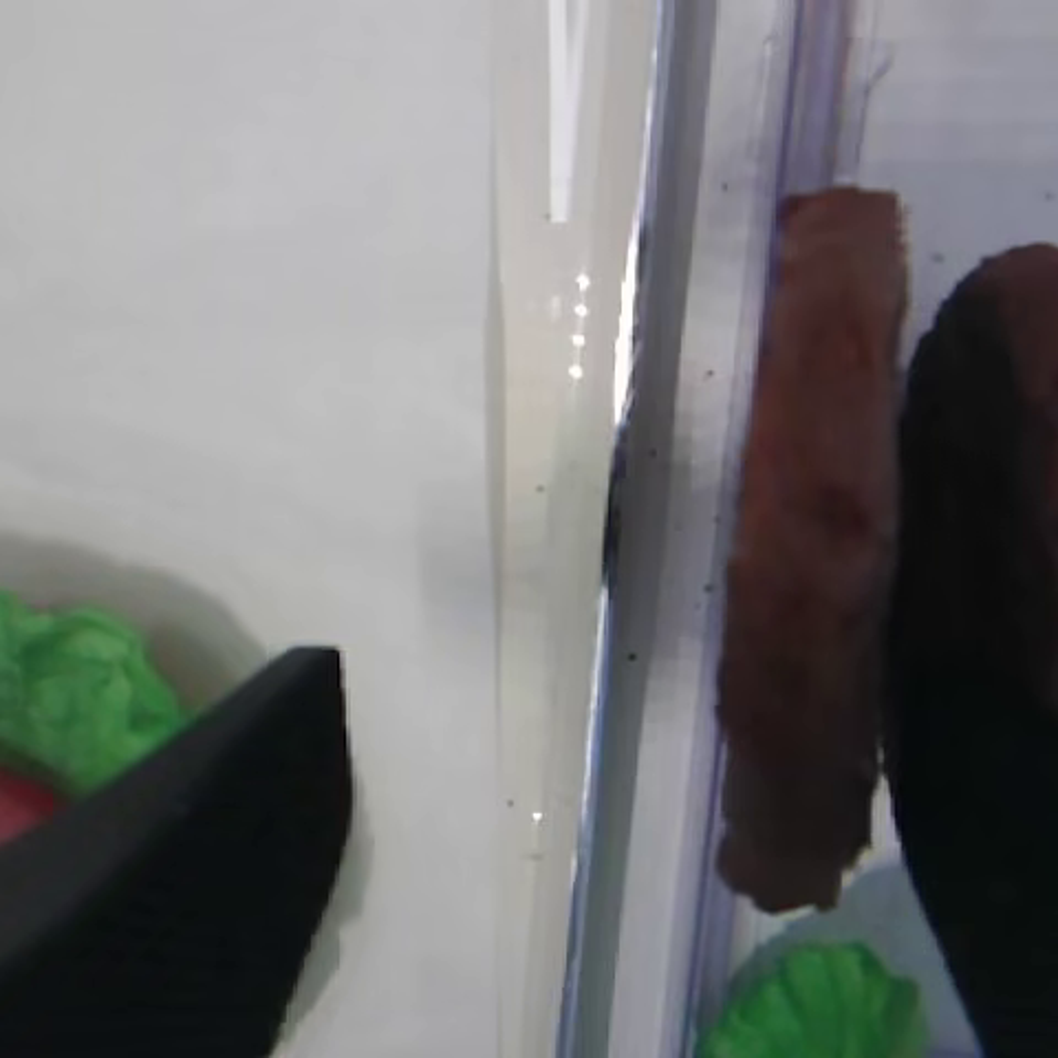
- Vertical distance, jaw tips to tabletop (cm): 7.7
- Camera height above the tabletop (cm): 19.2
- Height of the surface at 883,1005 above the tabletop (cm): 2.9
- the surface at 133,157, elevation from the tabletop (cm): 0.0
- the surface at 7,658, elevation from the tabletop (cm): 2.1
